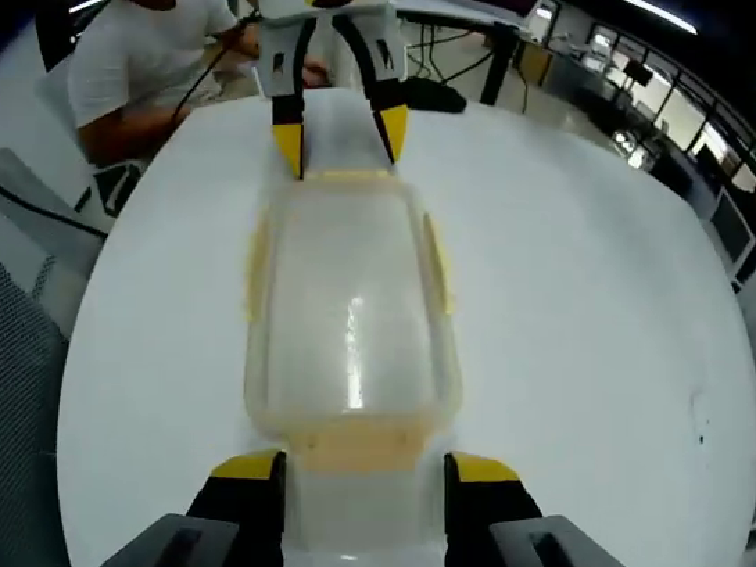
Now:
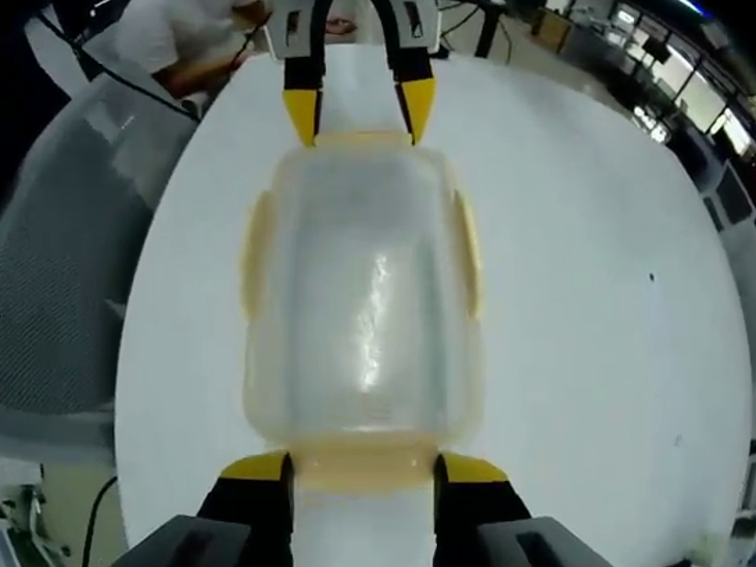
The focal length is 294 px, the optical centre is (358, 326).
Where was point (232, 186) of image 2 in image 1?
[135, 424]
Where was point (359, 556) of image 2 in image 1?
out of view
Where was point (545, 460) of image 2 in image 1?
out of view
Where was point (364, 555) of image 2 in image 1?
out of view
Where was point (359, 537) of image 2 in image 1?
out of view
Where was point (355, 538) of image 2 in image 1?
out of view
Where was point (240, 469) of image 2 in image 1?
on the gripper
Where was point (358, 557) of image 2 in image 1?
out of view
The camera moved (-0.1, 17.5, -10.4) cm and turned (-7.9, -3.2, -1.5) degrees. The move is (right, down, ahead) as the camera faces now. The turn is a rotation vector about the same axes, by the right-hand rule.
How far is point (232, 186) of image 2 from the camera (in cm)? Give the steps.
Same point in image 1: (135, 424)
Lens distortion: too large to triangulate
Depth by eye: about 24.7 cm
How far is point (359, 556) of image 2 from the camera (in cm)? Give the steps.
Same point in image 1: out of view, so can't triangulate
Depth by eye: about 16.1 cm
